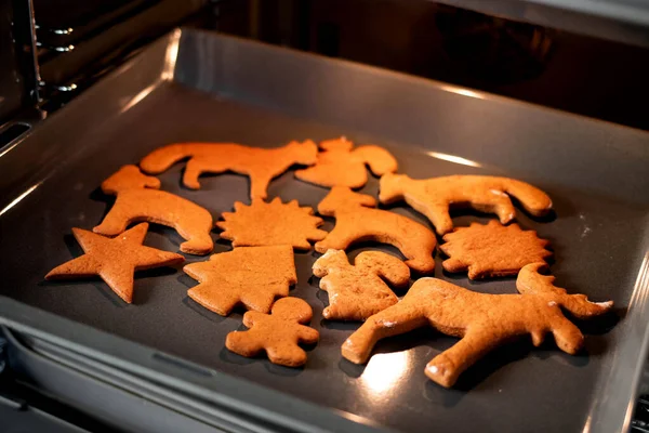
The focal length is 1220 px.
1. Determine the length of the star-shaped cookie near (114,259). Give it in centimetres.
8.4 centimeters
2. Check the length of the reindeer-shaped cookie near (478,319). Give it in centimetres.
15.6 centimeters
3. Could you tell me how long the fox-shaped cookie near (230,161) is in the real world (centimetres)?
12.1 centimeters
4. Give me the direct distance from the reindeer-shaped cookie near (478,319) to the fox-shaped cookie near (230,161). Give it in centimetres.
23.0 centimeters
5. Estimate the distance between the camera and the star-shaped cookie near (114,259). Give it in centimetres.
74.2 centimeters
